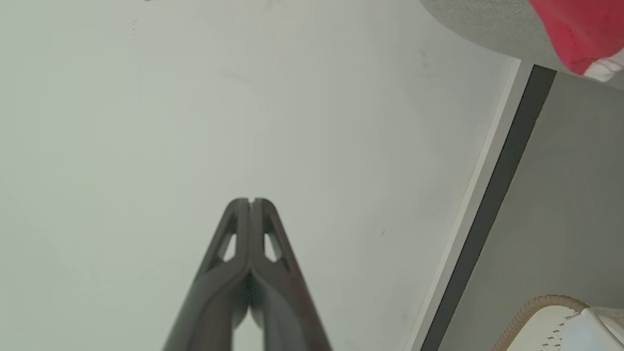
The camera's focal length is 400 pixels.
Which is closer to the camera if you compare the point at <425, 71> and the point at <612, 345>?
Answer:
That's the point at <612, 345>.
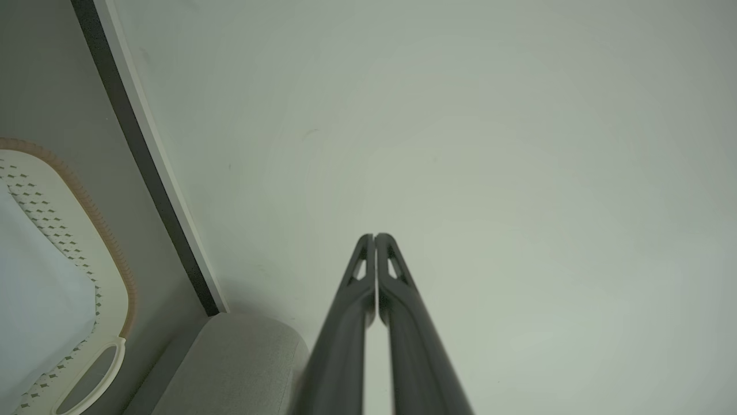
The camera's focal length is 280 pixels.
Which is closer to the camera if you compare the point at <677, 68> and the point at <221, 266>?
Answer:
That's the point at <677, 68>.
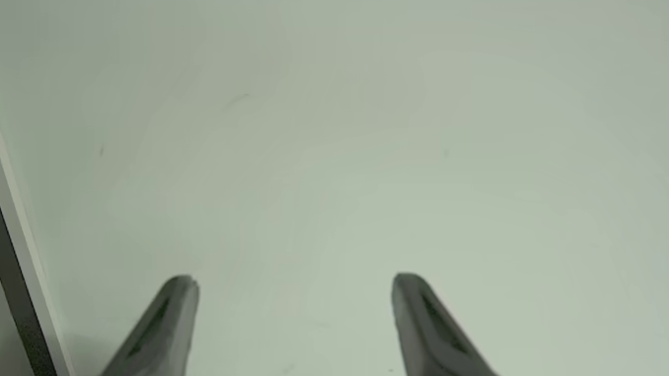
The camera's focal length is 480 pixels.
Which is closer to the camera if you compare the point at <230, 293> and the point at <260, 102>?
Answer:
That's the point at <260, 102>.
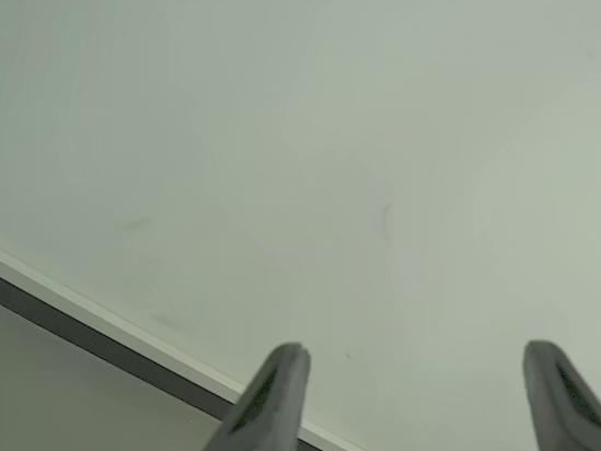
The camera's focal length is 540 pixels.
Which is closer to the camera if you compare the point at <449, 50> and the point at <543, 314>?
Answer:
That's the point at <449, 50>.
